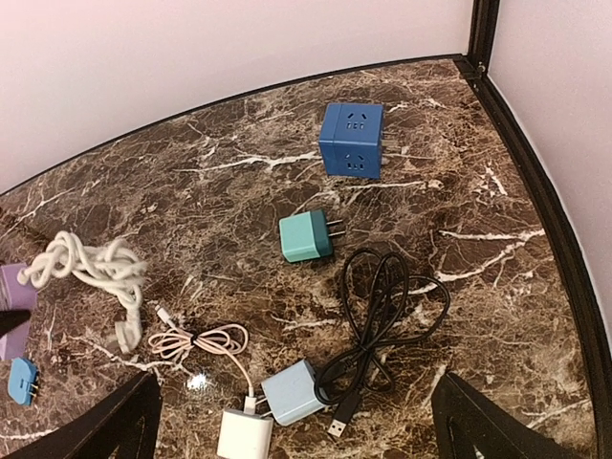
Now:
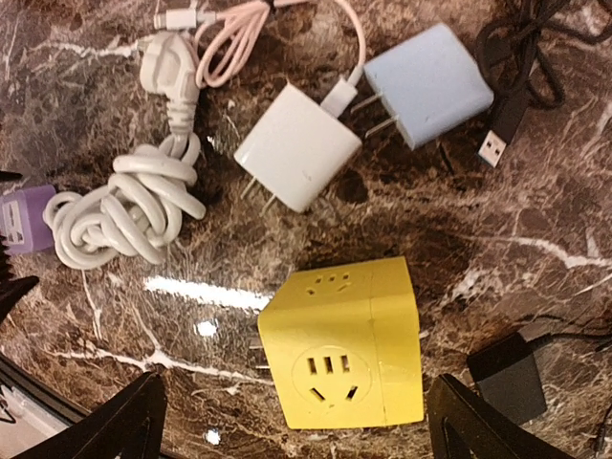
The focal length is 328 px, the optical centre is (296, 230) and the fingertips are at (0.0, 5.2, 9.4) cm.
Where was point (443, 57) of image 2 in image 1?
[298, 379]
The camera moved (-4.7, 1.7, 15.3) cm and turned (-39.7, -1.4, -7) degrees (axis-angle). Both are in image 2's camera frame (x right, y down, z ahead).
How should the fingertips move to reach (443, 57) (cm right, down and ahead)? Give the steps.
Same point in image 1: (298, 379)
Lens distortion: too large to triangulate
Depth by eye ≈ 11.3 cm
Right of the camera ≈ 6.0 cm
Down from the camera ≈ -7.1 cm
Offset = (right, down, depth) - fingertips = (6.0, -7.1, 11.3) - (0.0, 5.2, 9.4) = (6.0, -12.3, 1.9) cm
If I closed now, would that point be between the fingertips? no
